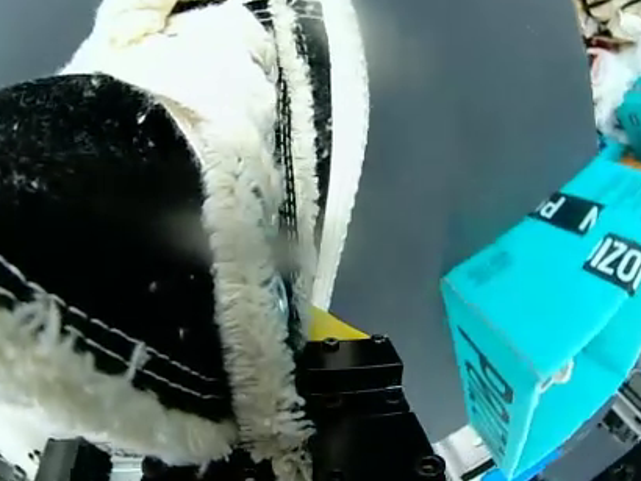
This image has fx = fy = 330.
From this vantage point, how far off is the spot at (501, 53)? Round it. The depth is 23 centimetres.
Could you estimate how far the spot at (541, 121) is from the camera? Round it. About 27 centimetres from the camera.
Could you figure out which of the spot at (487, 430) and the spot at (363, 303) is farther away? Farther: the spot at (487, 430)
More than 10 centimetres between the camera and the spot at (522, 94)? Yes.
